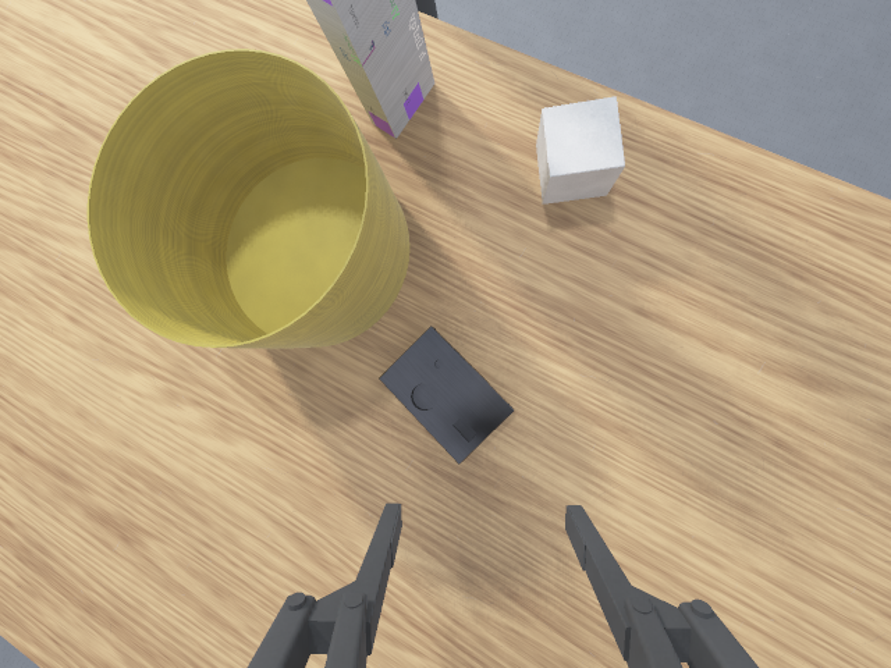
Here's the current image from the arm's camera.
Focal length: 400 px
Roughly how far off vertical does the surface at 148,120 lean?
~1 deg
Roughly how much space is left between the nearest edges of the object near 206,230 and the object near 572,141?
~98 mm
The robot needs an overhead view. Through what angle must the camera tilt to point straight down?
~9 deg
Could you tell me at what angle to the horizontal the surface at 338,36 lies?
~90 deg
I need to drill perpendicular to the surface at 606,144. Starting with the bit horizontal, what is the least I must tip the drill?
~90 deg
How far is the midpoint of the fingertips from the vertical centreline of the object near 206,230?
~197 mm
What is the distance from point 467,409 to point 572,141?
~185 mm
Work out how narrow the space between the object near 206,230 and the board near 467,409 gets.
~33 mm
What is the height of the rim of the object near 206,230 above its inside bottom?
~105 mm
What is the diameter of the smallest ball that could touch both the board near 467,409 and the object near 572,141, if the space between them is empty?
~119 mm
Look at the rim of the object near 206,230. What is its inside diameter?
~155 mm
